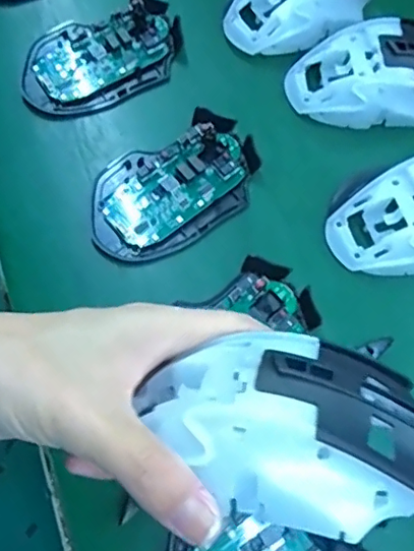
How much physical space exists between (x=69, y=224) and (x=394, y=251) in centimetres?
19.8

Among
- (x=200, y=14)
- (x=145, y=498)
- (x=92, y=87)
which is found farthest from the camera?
(x=200, y=14)

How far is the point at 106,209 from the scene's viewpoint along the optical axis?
357mm

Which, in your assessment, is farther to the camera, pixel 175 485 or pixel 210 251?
pixel 210 251

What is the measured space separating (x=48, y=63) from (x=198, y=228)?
0.518 ft

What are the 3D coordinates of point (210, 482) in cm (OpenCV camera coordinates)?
(0.1, 6.5, 18.1)

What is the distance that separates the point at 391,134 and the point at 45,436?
314mm

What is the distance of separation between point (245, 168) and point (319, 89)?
0.07m

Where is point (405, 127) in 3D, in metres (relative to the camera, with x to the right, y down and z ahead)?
(0.133, -0.100, 0.394)

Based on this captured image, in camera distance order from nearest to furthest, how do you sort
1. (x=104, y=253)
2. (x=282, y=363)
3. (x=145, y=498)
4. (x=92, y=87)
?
(x=145, y=498) → (x=282, y=363) → (x=104, y=253) → (x=92, y=87)

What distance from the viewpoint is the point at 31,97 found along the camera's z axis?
1.270 feet

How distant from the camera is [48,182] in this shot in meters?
0.37

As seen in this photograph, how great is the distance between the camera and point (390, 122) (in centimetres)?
39.2

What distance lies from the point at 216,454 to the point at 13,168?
0.27 m

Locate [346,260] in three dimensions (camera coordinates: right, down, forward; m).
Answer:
(0.084, -0.009, 0.354)

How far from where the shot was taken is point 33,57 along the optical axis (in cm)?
39.4

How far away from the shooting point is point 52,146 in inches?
14.96

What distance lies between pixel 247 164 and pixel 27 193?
14.2cm

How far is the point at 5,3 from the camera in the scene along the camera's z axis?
0.41 m

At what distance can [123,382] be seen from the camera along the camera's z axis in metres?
0.20

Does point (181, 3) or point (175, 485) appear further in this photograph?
point (181, 3)

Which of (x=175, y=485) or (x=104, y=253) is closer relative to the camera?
(x=175, y=485)

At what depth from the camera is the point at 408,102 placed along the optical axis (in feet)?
1.26
